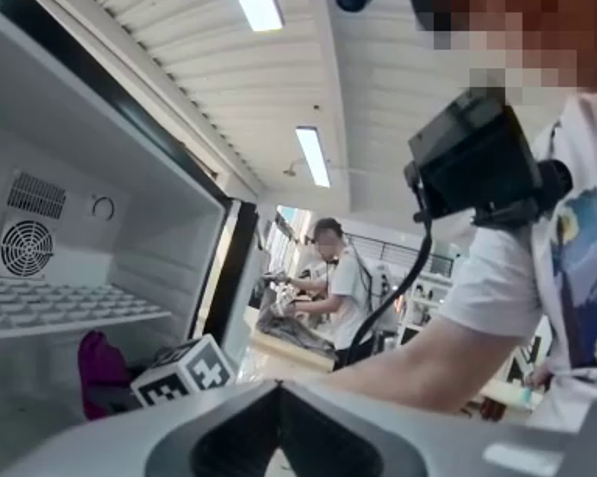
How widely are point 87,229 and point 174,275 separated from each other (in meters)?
0.164

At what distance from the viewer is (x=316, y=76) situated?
68.50 inches

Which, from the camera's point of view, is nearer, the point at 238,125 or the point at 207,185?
the point at 207,185

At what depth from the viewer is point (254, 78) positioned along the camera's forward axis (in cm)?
189.5

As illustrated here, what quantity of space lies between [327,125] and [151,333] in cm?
245.2

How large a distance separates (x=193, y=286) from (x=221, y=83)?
7.803 ft

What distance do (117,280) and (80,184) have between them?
6.66 inches

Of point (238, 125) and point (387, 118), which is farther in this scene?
point (238, 125)

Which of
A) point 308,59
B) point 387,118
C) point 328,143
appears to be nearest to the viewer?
point 308,59

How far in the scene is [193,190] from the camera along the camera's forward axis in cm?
26.2

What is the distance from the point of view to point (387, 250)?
4.284m

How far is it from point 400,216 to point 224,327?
3919 millimetres

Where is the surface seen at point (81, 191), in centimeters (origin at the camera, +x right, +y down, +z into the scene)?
(-31.6, -8.0, 26.4)

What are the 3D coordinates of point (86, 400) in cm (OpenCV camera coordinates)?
(-25.9, 19.5, 17.9)

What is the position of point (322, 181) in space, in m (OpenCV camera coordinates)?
(0.291, -0.690, 2.823)

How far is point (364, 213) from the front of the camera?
3.925m

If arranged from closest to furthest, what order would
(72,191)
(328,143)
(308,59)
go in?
(72,191) → (308,59) → (328,143)

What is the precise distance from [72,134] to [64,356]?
381 millimetres

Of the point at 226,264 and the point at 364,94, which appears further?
the point at 364,94

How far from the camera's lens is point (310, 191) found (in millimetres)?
4149

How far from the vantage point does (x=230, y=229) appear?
0.341m

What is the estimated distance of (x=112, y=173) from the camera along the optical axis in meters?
0.249

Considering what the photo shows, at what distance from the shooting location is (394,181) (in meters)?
2.952
